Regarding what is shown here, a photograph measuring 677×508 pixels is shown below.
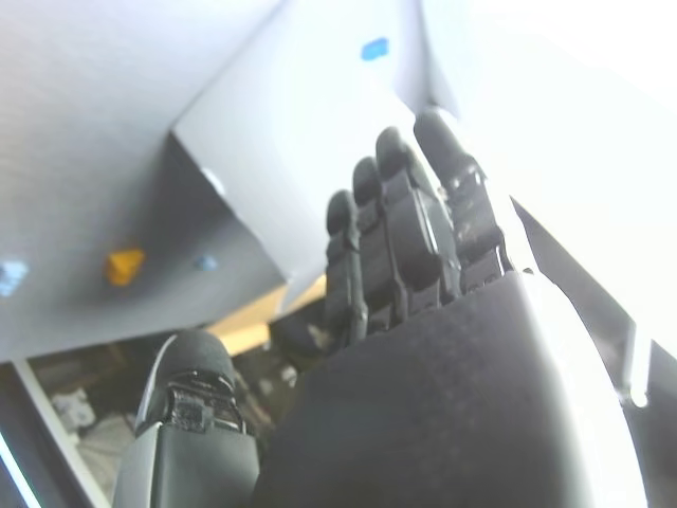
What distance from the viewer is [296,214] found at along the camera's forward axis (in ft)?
0.808

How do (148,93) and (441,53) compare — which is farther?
(441,53)

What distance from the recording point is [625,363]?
48.6 cm

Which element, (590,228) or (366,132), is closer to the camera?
(366,132)

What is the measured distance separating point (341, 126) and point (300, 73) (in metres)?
0.054

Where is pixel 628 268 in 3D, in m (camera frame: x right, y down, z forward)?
(0.342, -0.002, 0.444)

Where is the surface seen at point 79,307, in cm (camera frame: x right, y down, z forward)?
(-32.3, 4.3, 39.5)

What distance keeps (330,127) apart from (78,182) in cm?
20.5

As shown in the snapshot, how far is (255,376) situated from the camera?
93.08 inches

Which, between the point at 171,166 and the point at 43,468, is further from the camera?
the point at 43,468

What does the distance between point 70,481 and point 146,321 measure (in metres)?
0.290

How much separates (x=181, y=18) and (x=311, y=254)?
0.572ft

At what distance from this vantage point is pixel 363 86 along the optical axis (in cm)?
24.0

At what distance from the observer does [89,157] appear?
0.848 feet

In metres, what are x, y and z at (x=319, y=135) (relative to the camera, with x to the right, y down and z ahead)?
(-0.030, -0.095, 0.245)

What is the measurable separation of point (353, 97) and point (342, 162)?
4.6 centimetres

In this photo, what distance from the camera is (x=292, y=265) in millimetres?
245

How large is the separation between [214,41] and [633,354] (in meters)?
0.605

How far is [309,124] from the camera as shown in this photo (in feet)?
0.815

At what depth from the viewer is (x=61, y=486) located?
1.703 ft

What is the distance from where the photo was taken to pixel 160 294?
1.620ft
